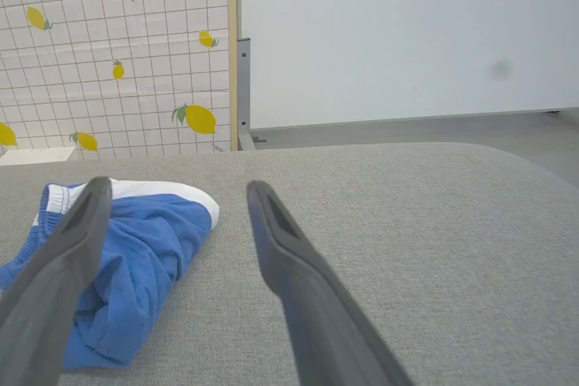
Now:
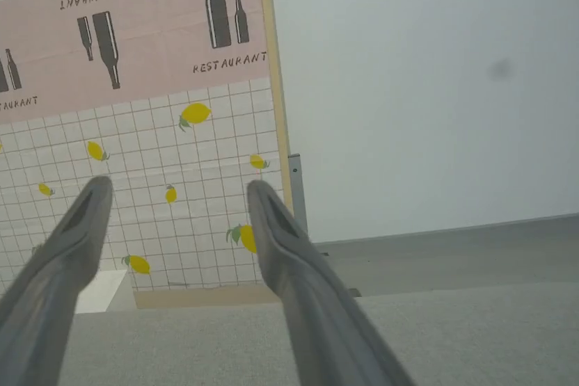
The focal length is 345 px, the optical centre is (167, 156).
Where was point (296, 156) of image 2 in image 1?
[246, 41]
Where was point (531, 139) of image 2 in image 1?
[464, 37]
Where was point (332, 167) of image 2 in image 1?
[279, 53]
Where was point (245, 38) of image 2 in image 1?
out of view
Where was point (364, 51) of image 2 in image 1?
out of view
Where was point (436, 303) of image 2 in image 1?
[339, 148]
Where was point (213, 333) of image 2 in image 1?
[142, 169]
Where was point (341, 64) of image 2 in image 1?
out of view
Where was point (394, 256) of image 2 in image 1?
[322, 142]
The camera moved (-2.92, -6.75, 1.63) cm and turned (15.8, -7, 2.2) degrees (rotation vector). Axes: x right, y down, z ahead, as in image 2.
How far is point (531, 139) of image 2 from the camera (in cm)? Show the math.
Same point in image 1: (464, 37)
Lens distortion: too large to triangulate
Depth: about 86.4 cm
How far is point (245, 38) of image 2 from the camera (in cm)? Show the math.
Same point in image 1: out of view, so can't triangulate
Depth: about 78.5 cm
